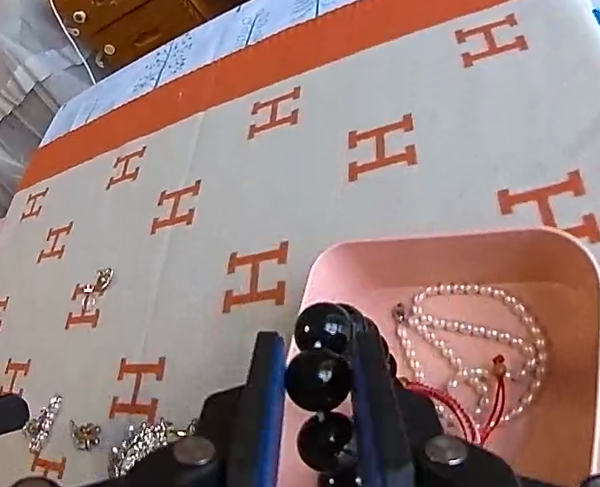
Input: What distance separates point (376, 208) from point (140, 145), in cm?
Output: Roughly 29.2 centimetres.
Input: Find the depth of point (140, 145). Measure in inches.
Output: Roughly 19.7 inches.
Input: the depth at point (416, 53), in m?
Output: Roughly 0.357 metres.
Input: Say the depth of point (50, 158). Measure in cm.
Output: Roughly 62.4 centimetres.
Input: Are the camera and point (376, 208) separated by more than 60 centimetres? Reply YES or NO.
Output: NO.
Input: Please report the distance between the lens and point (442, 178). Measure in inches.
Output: Roughly 11.4 inches.
